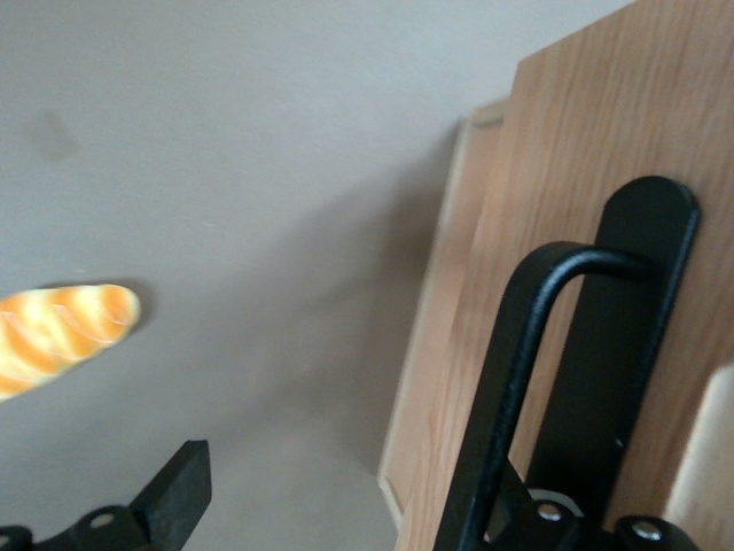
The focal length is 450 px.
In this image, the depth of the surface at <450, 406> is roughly 8 inches.
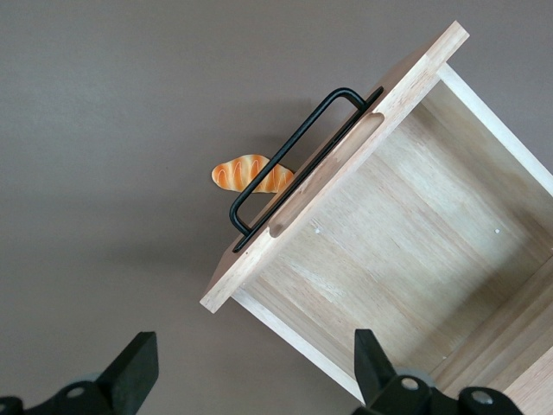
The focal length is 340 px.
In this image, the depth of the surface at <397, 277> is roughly 16 inches.
